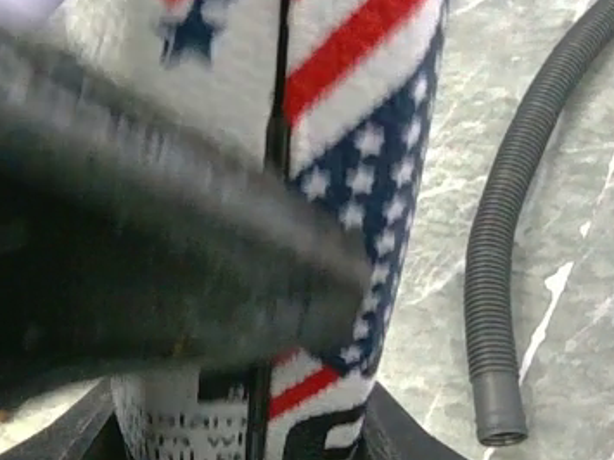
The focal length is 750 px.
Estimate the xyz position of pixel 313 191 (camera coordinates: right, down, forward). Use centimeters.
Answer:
(0.1, -0.3, 7.1)

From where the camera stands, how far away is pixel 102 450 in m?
0.107

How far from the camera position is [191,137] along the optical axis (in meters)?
0.061

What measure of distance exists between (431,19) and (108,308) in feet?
0.120

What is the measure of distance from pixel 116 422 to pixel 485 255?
1.064 feet

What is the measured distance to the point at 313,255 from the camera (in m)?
0.068

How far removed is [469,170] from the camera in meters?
0.476

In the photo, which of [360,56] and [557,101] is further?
[557,101]

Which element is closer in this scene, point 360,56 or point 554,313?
point 360,56

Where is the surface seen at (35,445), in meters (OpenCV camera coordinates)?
(-0.038, 0.030, 0.101)

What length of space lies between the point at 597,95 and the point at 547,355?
18.3cm

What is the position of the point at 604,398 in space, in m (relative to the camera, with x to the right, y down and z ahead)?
(0.148, 0.085, 0.374)

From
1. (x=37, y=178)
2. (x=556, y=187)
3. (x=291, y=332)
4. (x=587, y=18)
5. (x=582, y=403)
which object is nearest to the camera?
(x=37, y=178)

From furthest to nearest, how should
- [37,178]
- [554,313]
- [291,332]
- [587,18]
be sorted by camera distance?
1. [587,18]
2. [554,313]
3. [291,332]
4. [37,178]

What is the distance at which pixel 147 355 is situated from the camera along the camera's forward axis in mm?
69

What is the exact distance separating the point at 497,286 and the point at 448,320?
0.035 metres

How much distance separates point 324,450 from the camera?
0.324 feet

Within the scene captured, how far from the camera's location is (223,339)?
0.071 m

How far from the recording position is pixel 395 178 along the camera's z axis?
0.237ft

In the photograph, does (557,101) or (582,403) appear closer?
(582,403)

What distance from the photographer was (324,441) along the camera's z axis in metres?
0.097

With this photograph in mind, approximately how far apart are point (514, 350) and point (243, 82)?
0.348 m
